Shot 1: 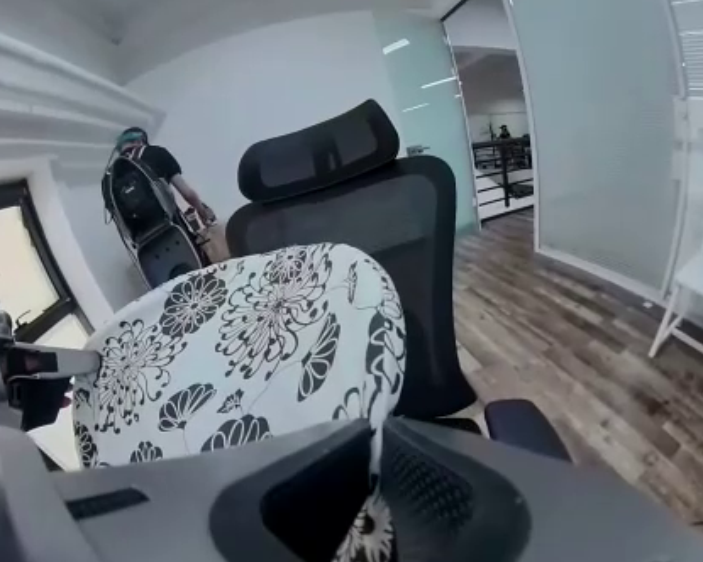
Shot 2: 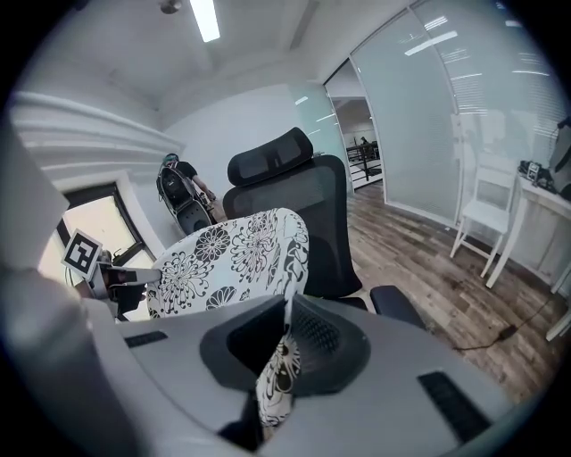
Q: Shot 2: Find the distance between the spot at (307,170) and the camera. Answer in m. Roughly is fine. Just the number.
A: 0.5
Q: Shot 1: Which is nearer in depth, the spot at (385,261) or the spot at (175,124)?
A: spot at (385,261)
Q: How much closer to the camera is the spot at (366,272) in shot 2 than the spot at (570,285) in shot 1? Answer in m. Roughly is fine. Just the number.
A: 0.3
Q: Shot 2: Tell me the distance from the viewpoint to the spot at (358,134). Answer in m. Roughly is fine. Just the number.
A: 2.4
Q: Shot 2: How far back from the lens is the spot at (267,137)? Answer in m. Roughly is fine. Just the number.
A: 2.0
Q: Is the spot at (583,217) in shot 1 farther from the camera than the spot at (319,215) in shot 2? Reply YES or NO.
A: YES
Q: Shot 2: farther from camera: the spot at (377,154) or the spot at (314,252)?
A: spot at (377,154)
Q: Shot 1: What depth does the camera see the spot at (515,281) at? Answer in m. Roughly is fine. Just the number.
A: 1.6
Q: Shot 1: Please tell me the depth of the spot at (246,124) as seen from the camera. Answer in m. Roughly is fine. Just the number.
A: 1.9
